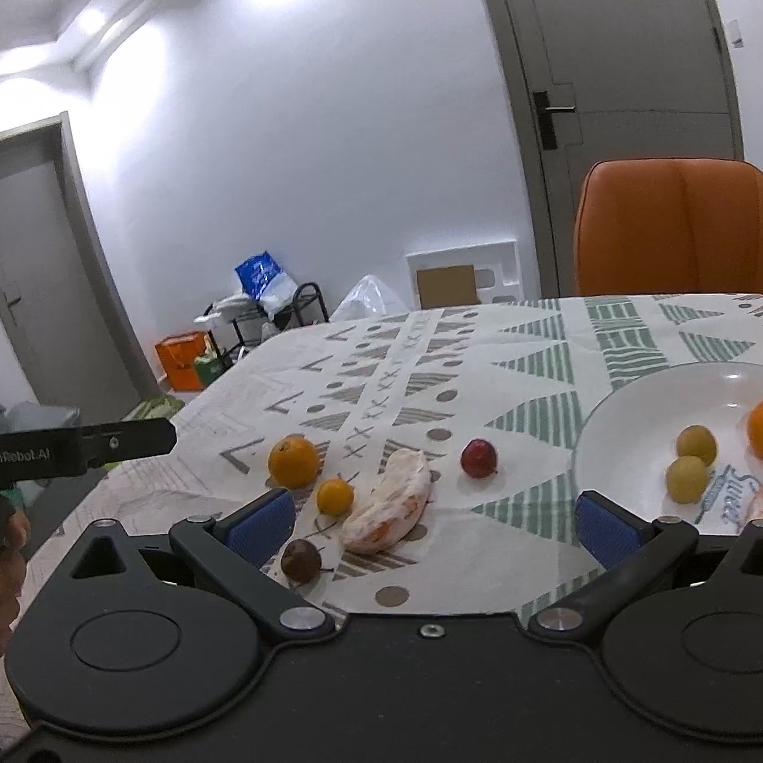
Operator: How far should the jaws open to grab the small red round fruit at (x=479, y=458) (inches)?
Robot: 1.0in
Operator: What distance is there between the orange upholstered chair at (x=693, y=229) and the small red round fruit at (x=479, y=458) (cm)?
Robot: 65.7cm
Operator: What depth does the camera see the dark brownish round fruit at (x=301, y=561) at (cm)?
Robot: 22.6cm
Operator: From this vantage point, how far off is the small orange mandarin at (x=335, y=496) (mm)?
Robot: 274mm
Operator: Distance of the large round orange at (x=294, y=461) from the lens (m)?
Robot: 0.302m
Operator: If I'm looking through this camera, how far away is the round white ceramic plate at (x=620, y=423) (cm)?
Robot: 25.3cm
